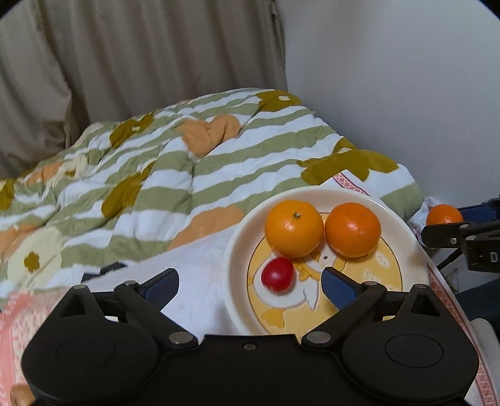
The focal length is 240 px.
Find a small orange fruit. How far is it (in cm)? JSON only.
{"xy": [294, 230], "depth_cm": 21.0}
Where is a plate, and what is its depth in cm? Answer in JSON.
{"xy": [398, 262], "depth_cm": 21.3}
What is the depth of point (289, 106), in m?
0.839
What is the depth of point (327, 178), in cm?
46.9
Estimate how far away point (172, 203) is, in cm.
53.8
